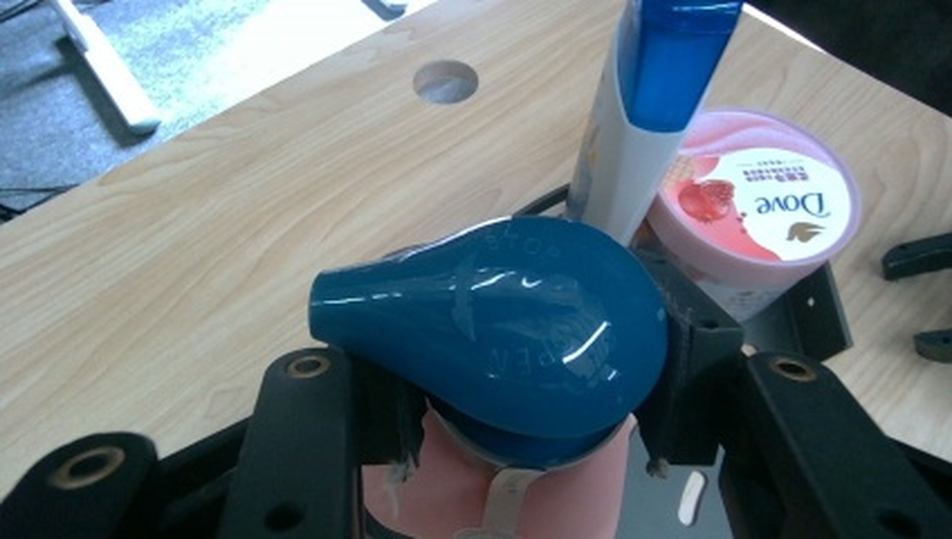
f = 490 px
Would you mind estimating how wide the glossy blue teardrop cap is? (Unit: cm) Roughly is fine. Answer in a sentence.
To grasp the glossy blue teardrop cap, the gripper must open about 4 centimeters.
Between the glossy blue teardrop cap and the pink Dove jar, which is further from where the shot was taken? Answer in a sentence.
Given the pink Dove jar and the glossy blue teardrop cap, the farther one from the lens is the pink Dove jar.
